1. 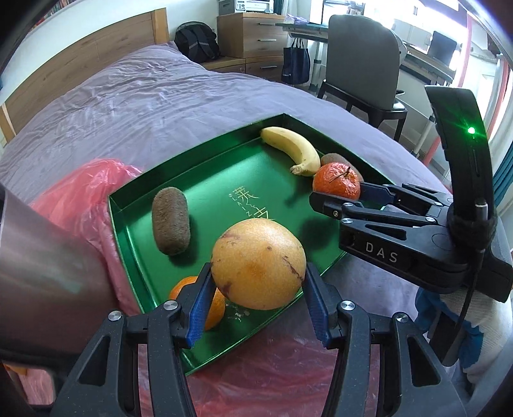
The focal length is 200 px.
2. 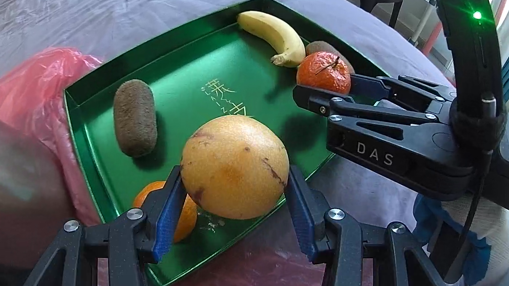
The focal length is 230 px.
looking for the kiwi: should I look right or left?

left

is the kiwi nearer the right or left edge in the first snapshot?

left

